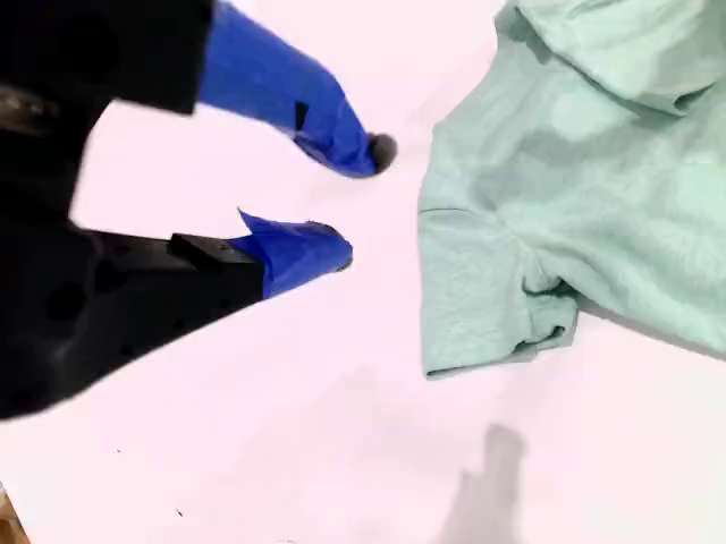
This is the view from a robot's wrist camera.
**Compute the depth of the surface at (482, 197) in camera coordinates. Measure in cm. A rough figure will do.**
18 centimeters

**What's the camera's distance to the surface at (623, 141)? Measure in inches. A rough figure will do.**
6 inches

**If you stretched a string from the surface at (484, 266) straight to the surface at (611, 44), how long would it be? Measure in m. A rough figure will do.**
0.09 meters

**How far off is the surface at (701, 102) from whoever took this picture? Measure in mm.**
143 millimeters

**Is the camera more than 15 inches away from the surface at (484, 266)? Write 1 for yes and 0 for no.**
0

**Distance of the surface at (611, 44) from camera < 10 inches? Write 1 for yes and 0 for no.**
1

